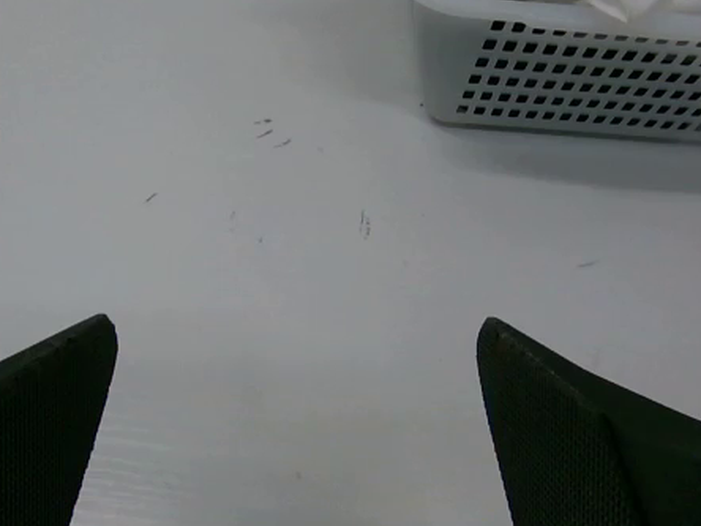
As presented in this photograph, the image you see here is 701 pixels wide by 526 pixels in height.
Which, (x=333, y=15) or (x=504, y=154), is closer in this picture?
(x=504, y=154)

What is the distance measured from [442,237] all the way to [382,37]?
0.173m

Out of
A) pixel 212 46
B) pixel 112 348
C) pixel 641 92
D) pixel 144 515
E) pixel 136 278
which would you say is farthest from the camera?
pixel 212 46

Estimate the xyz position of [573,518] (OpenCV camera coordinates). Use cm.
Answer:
(3.3, 3.8, 9.5)

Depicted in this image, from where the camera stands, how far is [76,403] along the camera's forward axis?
0.124 m

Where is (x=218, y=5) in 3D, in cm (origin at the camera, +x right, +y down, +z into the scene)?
(-9.4, -18.3, 43.0)

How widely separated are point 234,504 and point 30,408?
0.155 metres

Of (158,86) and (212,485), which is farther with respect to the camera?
(158,86)

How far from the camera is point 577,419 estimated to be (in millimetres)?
94

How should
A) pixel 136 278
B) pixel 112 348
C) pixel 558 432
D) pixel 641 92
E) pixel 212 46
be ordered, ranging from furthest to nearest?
1. pixel 212 46
2. pixel 641 92
3. pixel 136 278
4. pixel 112 348
5. pixel 558 432

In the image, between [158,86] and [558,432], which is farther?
[158,86]

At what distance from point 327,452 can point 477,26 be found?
0.689 ft

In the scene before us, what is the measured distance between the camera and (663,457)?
0.239 feet

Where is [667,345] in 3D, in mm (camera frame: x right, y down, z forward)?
(151, 39, 304)

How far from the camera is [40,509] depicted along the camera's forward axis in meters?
0.108

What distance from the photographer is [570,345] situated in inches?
11.76

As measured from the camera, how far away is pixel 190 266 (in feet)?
0.996

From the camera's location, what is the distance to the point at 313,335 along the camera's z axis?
0.946 ft

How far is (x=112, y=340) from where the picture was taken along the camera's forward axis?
147 mm

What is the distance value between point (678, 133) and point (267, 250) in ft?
0.854

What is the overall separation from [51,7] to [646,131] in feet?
1.311

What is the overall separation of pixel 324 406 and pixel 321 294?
5.7 centimetres

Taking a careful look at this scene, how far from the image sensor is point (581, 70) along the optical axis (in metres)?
0.332
